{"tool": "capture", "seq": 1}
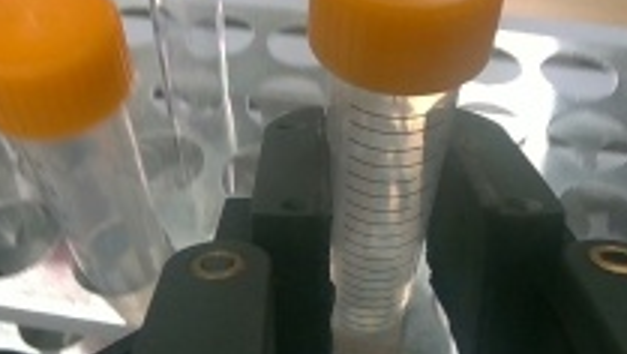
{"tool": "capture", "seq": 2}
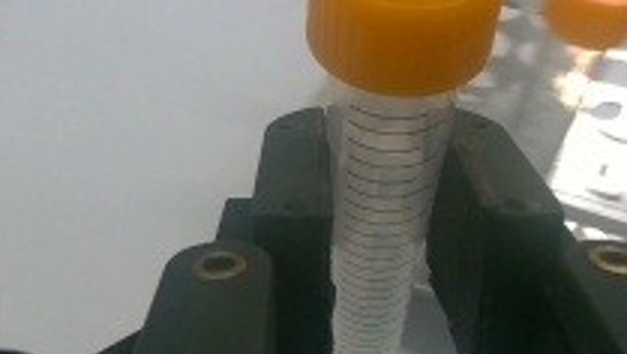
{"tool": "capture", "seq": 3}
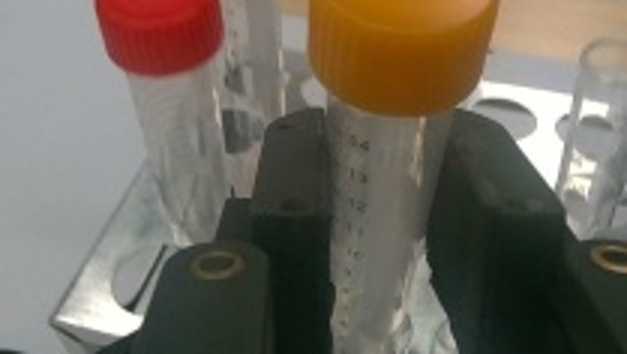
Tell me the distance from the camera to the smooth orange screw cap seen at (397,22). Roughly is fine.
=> 6 cm
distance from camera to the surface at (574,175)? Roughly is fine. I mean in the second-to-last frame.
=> 17 cm
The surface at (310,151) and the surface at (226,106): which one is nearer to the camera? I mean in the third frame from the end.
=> The surface at (310,151)
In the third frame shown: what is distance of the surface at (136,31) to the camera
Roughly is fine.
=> 11 cm
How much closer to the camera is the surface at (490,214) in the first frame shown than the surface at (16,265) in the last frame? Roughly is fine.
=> 16 cm
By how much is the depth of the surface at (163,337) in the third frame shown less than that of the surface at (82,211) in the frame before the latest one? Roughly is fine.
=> 20 cm
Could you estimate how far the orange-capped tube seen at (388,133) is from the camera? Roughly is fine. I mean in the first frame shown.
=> 8 cm
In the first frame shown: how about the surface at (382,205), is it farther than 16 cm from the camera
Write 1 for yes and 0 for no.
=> 0
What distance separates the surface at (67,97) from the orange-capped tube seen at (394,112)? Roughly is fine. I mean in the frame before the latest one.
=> 26 cm
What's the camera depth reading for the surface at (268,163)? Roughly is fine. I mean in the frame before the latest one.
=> 9 cm
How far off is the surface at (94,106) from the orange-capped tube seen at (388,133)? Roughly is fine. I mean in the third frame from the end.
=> 4 cm
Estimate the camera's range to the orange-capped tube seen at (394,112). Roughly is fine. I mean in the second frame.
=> 8 cm
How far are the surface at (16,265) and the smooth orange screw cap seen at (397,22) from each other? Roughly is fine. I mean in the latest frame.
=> 21 cm
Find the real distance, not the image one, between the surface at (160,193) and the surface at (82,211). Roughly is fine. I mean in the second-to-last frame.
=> 3 cm
